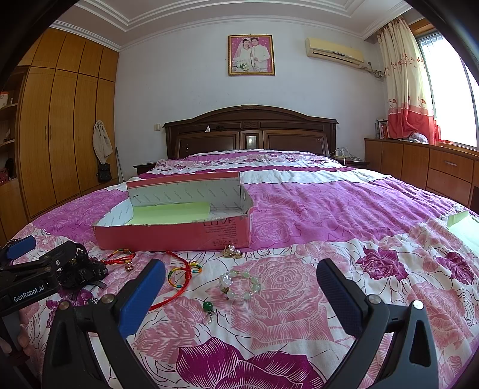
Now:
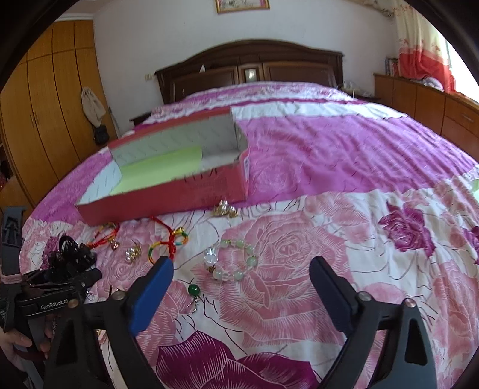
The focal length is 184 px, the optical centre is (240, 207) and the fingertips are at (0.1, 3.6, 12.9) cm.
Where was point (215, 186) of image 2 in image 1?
[226, 232]
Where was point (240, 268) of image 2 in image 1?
[247, 292]
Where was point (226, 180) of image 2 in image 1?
[236, 229]
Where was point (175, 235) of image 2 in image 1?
[190, 266]
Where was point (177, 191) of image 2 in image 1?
[195, 232]
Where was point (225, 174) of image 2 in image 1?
[235, 224]
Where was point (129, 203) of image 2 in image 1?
[149, 235]
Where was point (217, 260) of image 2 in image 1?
[231, 283]
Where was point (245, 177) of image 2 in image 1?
[249, 229]
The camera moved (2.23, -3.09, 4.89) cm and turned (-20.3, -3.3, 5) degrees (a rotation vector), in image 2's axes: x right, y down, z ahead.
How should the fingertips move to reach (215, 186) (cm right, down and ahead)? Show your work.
In image 1: (226, 232)
Lens distortion: small
Without the rotation = (226, 232) rotated by (20.3, 3.3, -5) degrees = (236, 167)
Shift in x = 236 - 215 = 21 px
Pixels from centre = 236 - 240 = -4 px
Depth = (focal length × move right - pixels from centre × move ahead) / shift = (184 × 2.23 - (-4) × 4.89) / 21 = (410.32 - (-19.56)) / 21 = 429.88 / 21 = 20.5 cm
Right of the camera = (x - centre x) × depth / focal length = (215 - 240) × 20.5 / 184 = -2.8 cm
Down from the camera = (y - centre y) × depth / focal length = (186 - 207) × 20.5 / 184 = -2.3 cm
Offset = (right, down, depth) - fingertips = (-2.8, -2.3, 20.5) - (0.1, 3.6, 12.9) = (-2.9, -5.9, 7.6) cm
Would closing now pinch that exact spot? no
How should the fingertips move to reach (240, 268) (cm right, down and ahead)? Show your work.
In image 1: (247, 292)
Lens distortion: too large to triangulate
Estimated depth ≈ 14.5 cm
Right of the camera = (x - centre x) × depth / focal length = (240 - 240) × 14.5 / 184 = 0.0 cm
Down from the camera = (y - centre y) × depth / focal length = (268 - 207) × 14.5 / 184 = 4.8 cm
Offset = (right, down, depth) - fingertips = (0.0, 4.8, 14.5) - (0.1, 3.6, 12.9) = (-0.1, 1.2, 1.6) cm
Would closing now pinch that exact spot? maybe
